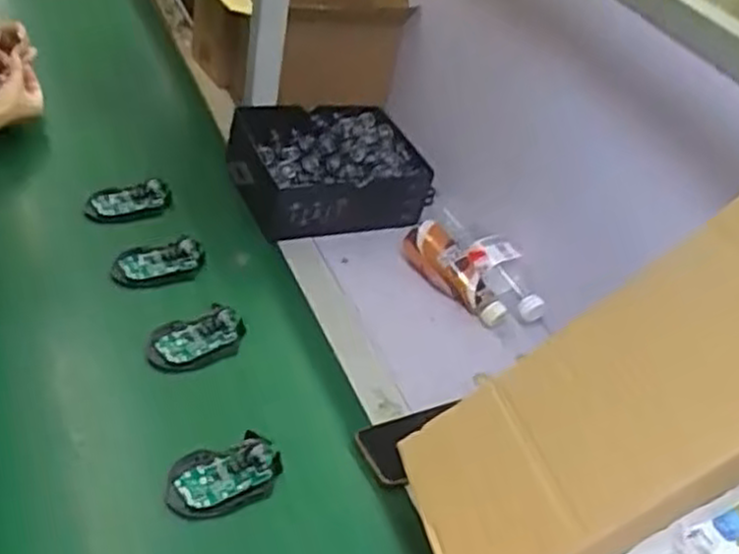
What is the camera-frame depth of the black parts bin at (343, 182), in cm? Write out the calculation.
Opposite edges: (230, 175), (431, 167)
Real span across the line of sight ≈ 28.1 cm
Span in pixels = √((431 − 230)² + (175 − 167)²) = 201 px
Focal length ≈ 770 px
Distance = focal length × real span ÷ span in pixels = 770 × 28.1 ÷ 201 = 107.6 cm
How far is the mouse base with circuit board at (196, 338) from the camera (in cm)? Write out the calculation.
Opposite edges: (147, 360), (244, 322)
Real span across the line of sight ≈ 11.7 cm
Span in pixels = √((244 − 147)² + (360 − 322)²) = 104 px
Distance = focal length × real span ÷ span in pixels = 770 × 11.7 ÷ 104 = 86.6 cm
